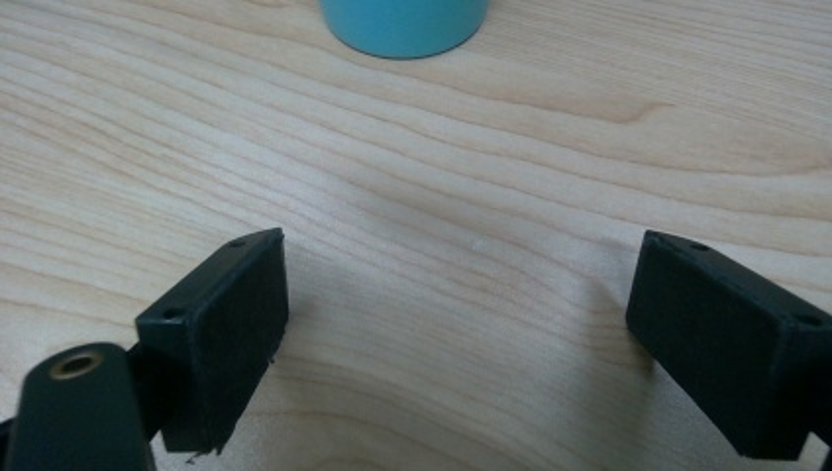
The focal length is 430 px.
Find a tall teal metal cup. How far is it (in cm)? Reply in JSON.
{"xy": [391, 28], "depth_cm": 13.1}
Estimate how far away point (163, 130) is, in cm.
13.0
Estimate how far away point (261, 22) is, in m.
0.153
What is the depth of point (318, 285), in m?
0.106
